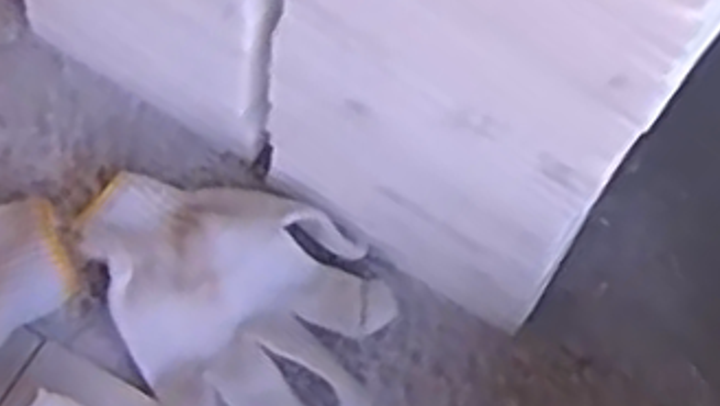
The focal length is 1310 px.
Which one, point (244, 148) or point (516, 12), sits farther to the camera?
point (244, 148)

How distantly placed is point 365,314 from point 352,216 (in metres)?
0.05

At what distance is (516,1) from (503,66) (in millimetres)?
47

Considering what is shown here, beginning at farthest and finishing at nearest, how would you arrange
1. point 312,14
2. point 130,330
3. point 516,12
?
point 130,330 → point 312,14 → point 516,12

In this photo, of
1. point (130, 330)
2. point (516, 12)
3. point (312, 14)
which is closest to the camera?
point (516, 12)

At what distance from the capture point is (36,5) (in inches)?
27.71

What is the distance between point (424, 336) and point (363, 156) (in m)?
0.10

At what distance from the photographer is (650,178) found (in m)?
0.73

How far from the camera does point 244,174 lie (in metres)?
0.70

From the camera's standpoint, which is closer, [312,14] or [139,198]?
[312,14]

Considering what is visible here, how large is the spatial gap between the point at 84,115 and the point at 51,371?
15.4cm

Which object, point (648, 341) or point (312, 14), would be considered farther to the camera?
point (648, 341)

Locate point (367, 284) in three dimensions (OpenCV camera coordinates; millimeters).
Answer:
(3, 41, 665)

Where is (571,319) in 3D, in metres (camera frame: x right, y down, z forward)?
(0.110, 0.060, 0.697)

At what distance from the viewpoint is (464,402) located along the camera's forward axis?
0.66m

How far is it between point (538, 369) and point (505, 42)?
9.43 inches

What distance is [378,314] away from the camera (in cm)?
65.9

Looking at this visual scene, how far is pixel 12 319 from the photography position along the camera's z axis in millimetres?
627

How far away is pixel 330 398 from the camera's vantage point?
64.0 cm

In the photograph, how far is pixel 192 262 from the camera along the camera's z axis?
25.13 inches

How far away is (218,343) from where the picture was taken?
65.3 cm

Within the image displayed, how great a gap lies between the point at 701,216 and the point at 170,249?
28.9 cm

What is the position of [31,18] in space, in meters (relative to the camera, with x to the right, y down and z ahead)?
(-0.183, -0.103, 0.716)
